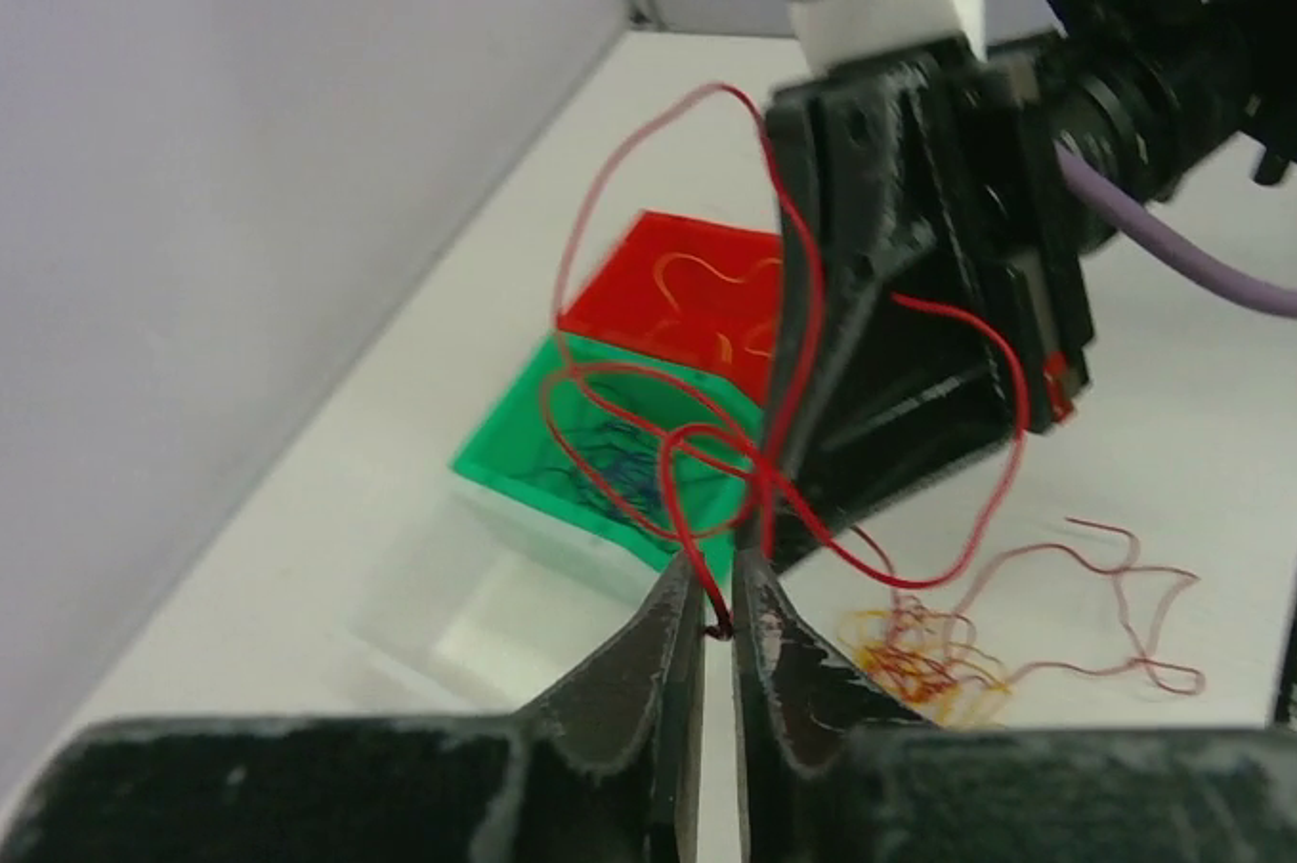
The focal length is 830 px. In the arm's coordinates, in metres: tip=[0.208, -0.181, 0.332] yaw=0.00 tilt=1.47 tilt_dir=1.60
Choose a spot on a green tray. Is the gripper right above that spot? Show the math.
Green tray: pixel (514, 463)
Spot straight below the gripper: (891, 843)
Offset right in the picture ≈ -0.218 m
Offset up in the picture ≈ 0.237 m
Picture right, in the arm's axes = (cos(yaw), sin(yaw)) = (cos(0.00), sin(0.00)) = (1.000, 0.000)
Picture up, in the arm's axes = (-sin(yaw), cos(yaw)) = (0.000, 1.000)
Move = offset right * picture right + offset up * picture up = -0.218 * (1.000, 0.000) + 0.237 * (0.000, 1.000) = (-0.218, 0.237) m
Target = tip + move = (0.208, -0.181) + (-0.218, 0.237) = (-0.010, 0.056) m
Length of the move = sqrt((-0.218)^2 + 0.237^2) = 0.322 m
Lined up (within 0.02 m)? 0.322 >= 0.02, so no
